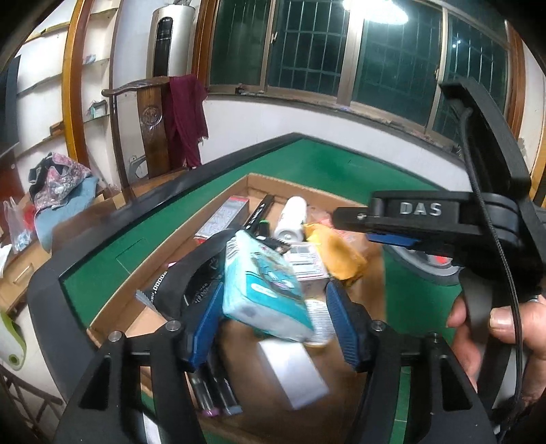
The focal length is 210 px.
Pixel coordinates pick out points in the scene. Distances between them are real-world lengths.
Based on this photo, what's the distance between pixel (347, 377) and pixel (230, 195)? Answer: 248 millimeters or so.
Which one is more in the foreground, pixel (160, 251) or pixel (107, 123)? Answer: Pixel (160, 251) is nearer the lens.
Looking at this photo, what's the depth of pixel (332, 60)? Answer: 1102 millimeters or so.
